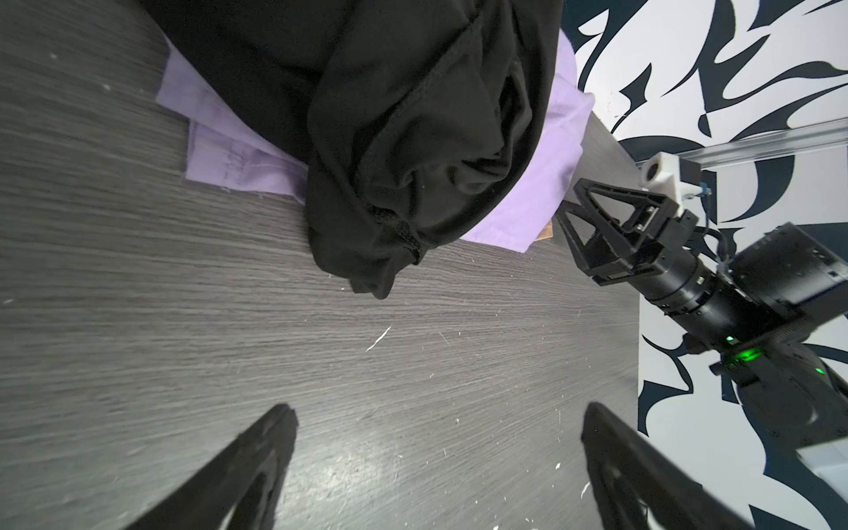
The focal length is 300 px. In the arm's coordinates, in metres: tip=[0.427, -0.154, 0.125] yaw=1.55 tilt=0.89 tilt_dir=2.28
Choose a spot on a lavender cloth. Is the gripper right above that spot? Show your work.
Lavender cloth: pixel (234, 159)
Going straight down, the gripper lands at: (304, 359)
Error right in the picture: about -0.040 m
Error up in the picture: about 0.099 m
Picture right, in the arm's axes = (cos(yaw), sin(yaw)) = (cos(1.55), sin(1.55)) = (0.021, 1.000)
Picture up, in the arm's axes = (-sin(yaw), cos(yaw)) = (-1.000, 0.021)
Move = error right * picture right + error up * picture up = -0.040 * (0.021, 1.000) + 0.099 * (-1.000, 0.021) = (-0.100, -0.038) m
Target = tip + move = (0.427, -0.154) + (-0.100, -0.038) = (0.327, -0.192) m
Length of the move = sqrt((-0.100)^2 + (-0.038)^2) = 0.107 m
Lined up (within 0.02 m)? 0.107 >= 0.02, so no
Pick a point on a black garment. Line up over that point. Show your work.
Black garment: pixel (402, 94)
Going straight down, the gripper lands at: (304, 359)
Error right in the picture: about 0.007 m
Error up in the picture: about 0.116 m
Picture right, in the arm's axes = (cos(yaw), sin(yaw)) = (cos(1.55), sin(1.55)) = (0.021, 1.000)
Picture up, in the arm's axes = (-sin(yaw), cos(yaw)) = (-1.000, 0.021)
Move = error right * picture right + error up * picture up = 0.007 * (0.021, 1.000) + 0.116 * (-1.000, 0.021) = (-0.116, 0.009) m
Target = tip + move = (0.427, -0.154) + (-0.116, 0.009) = (0.311, -0.145) m
Length of the move = sqrt((-0.116)^2 + 0.009^2) = 0.116 m
Already lined up (within 0.02 m)? 0.116 >= 0.02, so no
